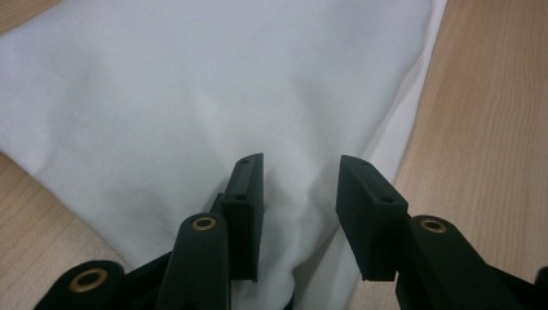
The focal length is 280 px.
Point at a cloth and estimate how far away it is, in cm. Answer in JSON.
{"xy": [194, 78], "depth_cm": 12.5}
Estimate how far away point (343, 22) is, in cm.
17.0
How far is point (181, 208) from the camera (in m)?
0.093
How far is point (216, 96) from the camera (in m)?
0.121
